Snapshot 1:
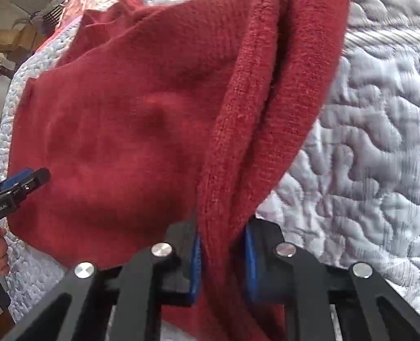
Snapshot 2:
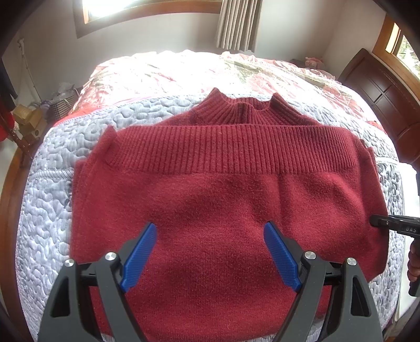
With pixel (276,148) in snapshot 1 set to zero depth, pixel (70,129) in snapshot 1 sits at 6 inches.
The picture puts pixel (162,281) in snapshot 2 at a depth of 5 inches.
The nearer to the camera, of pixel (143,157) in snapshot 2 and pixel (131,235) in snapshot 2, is pixel (131,235) in snapshot 2.
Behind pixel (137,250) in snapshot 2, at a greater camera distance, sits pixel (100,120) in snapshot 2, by 6 inches.
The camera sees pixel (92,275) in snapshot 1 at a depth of 3 inches.
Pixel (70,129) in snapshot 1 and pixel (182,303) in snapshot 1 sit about 11 inches from each other.
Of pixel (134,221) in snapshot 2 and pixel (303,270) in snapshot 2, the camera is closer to pixel (303,270) in snapshot 2.
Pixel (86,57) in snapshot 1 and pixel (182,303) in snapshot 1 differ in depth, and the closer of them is pixel (182,303) in snapshot 1.
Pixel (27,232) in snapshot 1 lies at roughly 12 inches from the camera.
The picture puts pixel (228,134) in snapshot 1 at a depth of 4 inches.
